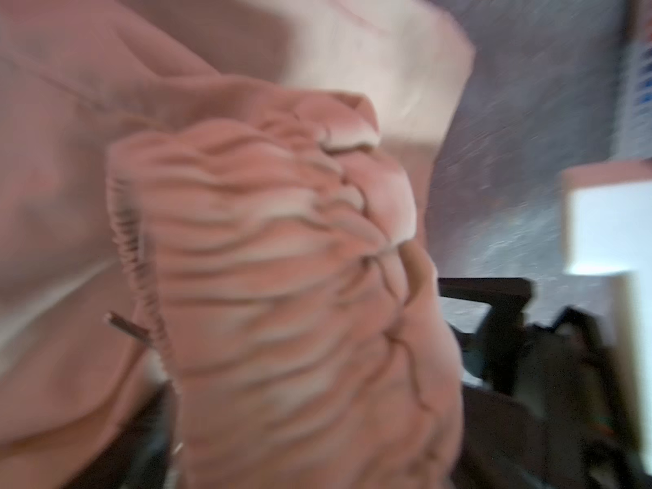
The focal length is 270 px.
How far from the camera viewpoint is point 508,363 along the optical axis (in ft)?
0.559

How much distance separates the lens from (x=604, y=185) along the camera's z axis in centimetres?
9.5

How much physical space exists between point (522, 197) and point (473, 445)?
230 mm

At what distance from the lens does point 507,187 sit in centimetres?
23.5

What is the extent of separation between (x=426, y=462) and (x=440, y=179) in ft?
0.560

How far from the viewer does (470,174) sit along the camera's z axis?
0.701ft

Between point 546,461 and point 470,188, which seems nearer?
point 546,461

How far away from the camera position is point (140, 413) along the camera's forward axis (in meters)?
0.074

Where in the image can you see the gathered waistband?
[281, 276]

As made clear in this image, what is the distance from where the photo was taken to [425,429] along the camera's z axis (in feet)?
0.223

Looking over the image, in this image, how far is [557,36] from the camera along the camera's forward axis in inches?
8.61

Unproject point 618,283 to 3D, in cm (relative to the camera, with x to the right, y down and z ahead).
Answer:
(9.2, 1.2, 9.8)

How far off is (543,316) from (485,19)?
0.873 ft

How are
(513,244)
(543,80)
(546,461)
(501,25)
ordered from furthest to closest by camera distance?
(513,244) > (543,80) > (501,25) > (546,461)

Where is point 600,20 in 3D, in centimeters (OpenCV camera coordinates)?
(20.9, -16.2, 23.5)

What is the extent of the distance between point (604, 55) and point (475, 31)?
14.8 cm

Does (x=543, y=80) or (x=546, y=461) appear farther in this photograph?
(x=543, y=80)

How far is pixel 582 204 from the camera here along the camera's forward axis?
101 millimetres
